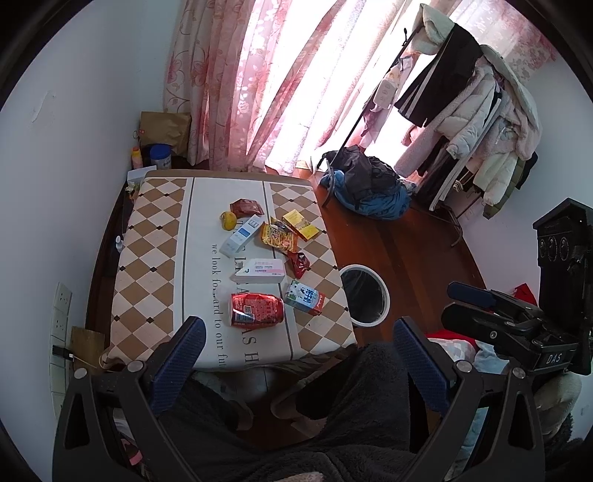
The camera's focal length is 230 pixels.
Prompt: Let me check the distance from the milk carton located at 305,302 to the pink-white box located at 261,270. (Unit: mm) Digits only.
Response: 119

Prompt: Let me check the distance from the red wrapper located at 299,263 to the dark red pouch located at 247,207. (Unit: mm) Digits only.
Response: 213

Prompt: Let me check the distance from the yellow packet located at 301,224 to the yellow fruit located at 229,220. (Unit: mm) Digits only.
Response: 205

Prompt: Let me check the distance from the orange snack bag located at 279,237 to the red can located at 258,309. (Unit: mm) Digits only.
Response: 213

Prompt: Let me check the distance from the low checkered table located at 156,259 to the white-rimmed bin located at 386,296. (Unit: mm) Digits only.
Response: 797

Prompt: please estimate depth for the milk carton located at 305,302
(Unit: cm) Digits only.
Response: 49.7

